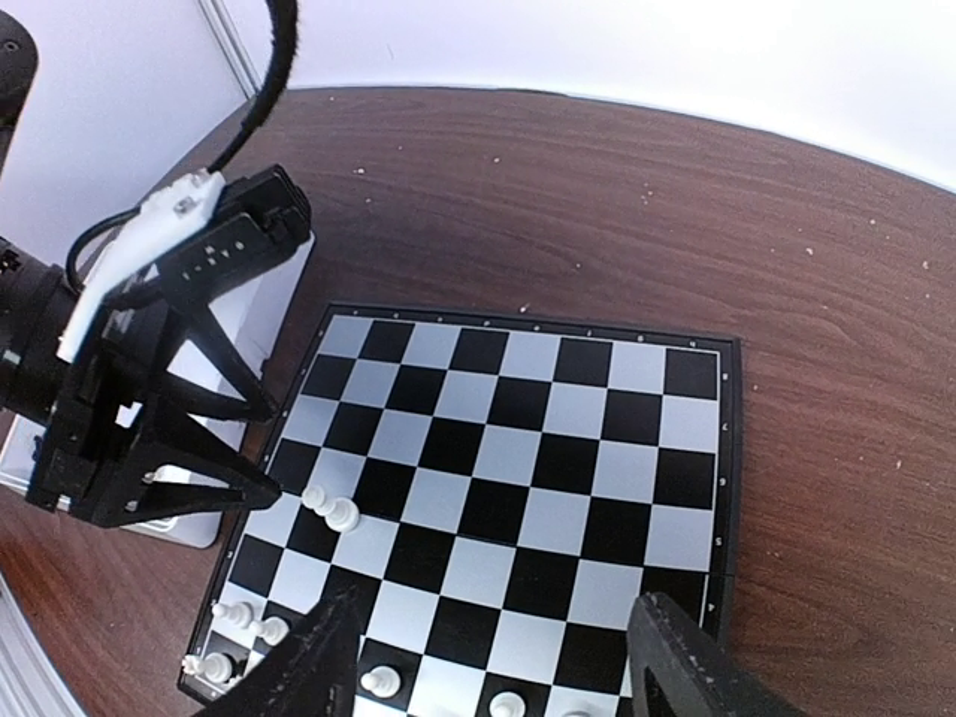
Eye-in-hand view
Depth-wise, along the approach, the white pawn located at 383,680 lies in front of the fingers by 6.3cm.
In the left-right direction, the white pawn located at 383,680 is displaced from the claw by 5.1cm left.
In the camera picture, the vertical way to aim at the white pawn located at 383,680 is down.
